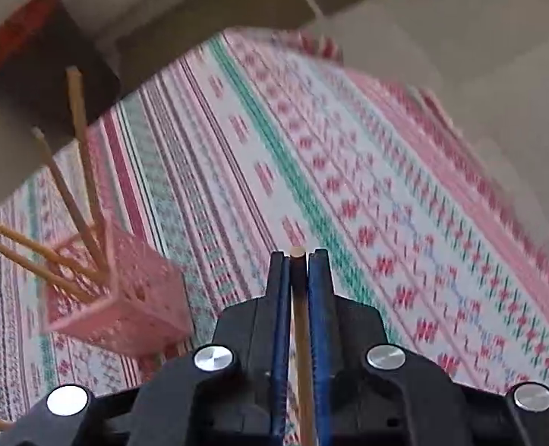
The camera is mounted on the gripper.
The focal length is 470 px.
Input: Range to pixel column 333, row 180?
Output: 38.1 cm
Input: Which of these two is further from the camera: pixel column 454, row 43, pixel column 357, row 368?
Output: pixel column 454, row 43
Input: closest to cam between pixel column 279, row 189 and pixel column 462, row 259?
Output: pixel column 462, row 259
Input: am i right that pixel column 7, row 64 is further from camera than pixel column 35, row 292
Reply YES or NO.
Output: YES
Input: Kindly provide the distance between pixel column 35, row 292 and pixel column 7, row 64.
Output: 61.6 cm
